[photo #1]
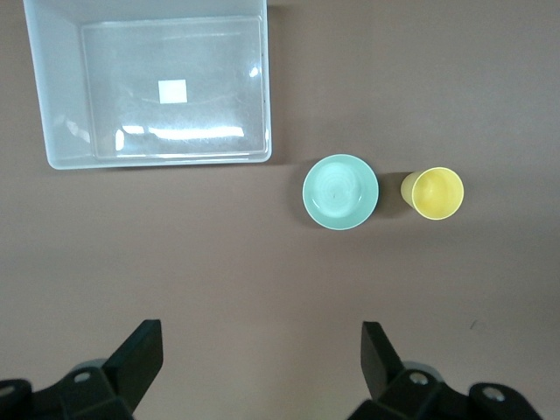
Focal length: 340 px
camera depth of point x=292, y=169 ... 57.4 centimetres
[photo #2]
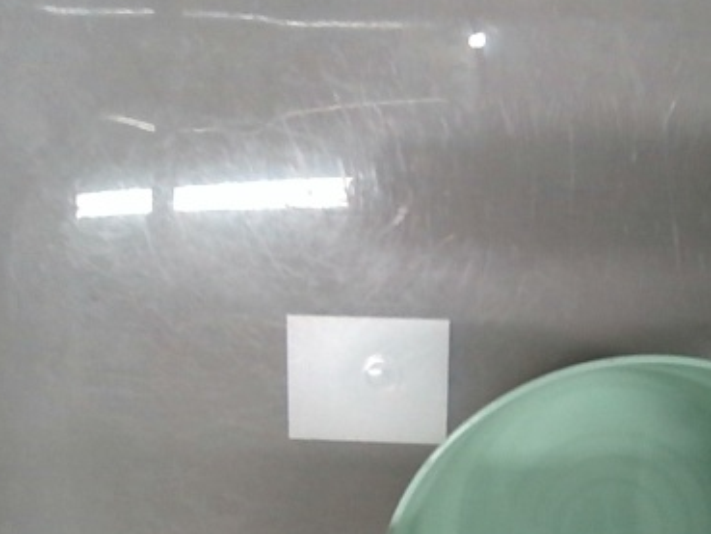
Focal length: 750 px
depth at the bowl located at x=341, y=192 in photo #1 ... 57.9 centimetres
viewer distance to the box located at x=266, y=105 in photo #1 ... 47.5 centimetres
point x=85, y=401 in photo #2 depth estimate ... 22.3 centimetres
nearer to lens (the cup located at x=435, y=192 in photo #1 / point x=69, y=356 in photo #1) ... the cup located at x=435, y=192 in photo #1
